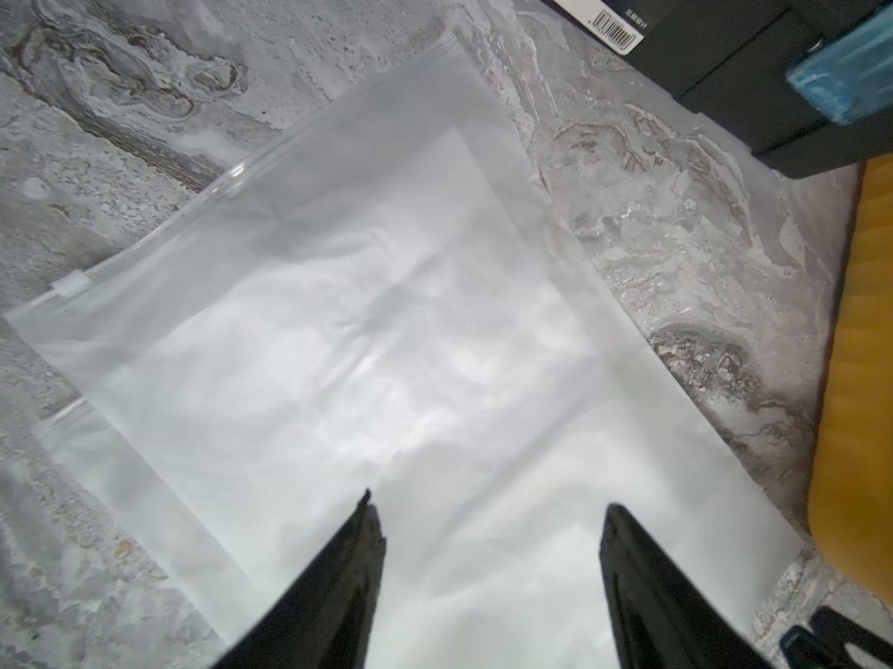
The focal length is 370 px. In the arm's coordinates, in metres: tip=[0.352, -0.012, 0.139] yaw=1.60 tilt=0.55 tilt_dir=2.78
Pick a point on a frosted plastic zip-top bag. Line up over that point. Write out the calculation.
Frosted plastic zip-top bag: pixel (371, 318)
Where the gripper would land: (445, 418)
Offset right in the image: about -0.039 m
Offset up in the image: about 0.053 m
Image right, in the arm's axes = (cos(yaw), sin(yaw)) = (cos(1.60), sin(1.60)) = (-0.029, 1.000)
Image up, in the arm's axes = (-sin(yaw), cos(yaw)) = (-1.000, -0.029)
Move = offset right * image right + offset up * image up = -0.039 * (-0.029, 1.000) + 0.053 * (-1.000, -0.029) = (-0.052, -0.041) m
Goal = tip + move = (0.352, -0.012) + (-0.052, -0.041) = (0.300, -0.053) m
Length of the move = sqrt((-0.052)^2 + (-0.041)^2) = 0.066 m
Lined up before moving (within 0.02 m)? 0.066 >= 0.02, so no
